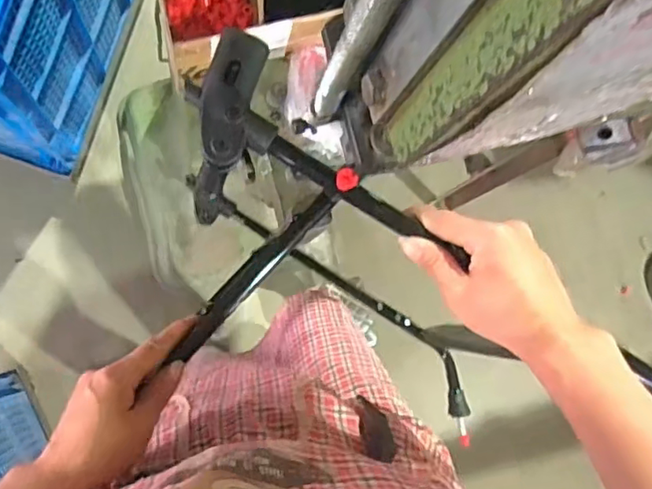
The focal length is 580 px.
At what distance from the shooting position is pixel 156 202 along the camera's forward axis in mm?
1284

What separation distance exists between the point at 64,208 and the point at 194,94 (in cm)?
104.6

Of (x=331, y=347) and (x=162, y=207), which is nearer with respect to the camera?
(x=331, y=347)

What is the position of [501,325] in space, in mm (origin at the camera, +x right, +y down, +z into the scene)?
(112, 56, 410)

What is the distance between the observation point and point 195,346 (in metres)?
0.438

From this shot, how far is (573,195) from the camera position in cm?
161.1

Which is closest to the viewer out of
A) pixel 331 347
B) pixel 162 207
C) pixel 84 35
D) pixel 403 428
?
pixel 403 428

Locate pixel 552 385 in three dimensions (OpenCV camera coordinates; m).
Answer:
(0.139, 0.091, 0.395)

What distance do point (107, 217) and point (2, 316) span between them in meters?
0.343

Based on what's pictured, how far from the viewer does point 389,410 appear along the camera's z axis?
600 mm

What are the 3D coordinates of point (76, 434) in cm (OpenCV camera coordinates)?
(-16.9, 12.8, 36.1)

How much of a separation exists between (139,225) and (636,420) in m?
1.146

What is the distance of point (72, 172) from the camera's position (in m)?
1.252

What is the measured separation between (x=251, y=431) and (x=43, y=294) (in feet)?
3.415

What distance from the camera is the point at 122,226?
135.4cm

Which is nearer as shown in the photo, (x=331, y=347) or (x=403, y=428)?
(x=403, y=428)

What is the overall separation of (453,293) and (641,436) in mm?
137

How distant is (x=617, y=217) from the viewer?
1567 millimetres

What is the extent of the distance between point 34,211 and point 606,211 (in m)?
1.362

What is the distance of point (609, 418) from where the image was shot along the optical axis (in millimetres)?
380

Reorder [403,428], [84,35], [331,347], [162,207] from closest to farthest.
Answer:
[403,428]
[331,347]
[84,35]
[162,207]

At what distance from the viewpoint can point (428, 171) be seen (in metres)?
1.471
